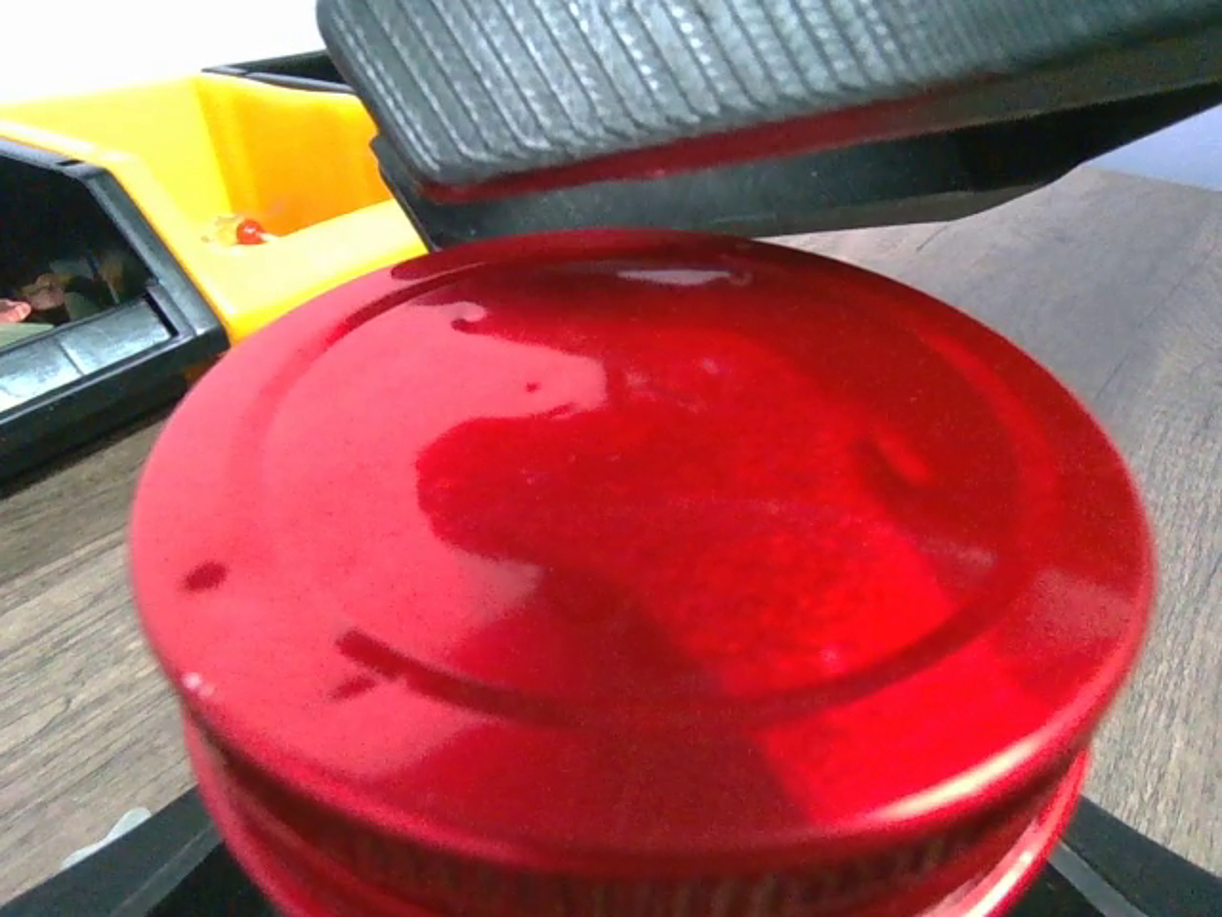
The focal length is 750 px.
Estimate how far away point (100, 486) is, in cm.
24.0
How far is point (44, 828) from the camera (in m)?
0.152
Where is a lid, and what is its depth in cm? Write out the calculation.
Position in the image: (631, 575)
Endpoints: (130, 574), (1154, 574)
Span in pixels = 1154 − 130 = 1024 px
Real span ≈ 6.1 cm
Distance = focal length × real span / span in pixels = 750 × 6.1 / 1024 = 4.5 cm
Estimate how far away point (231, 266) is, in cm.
26.5
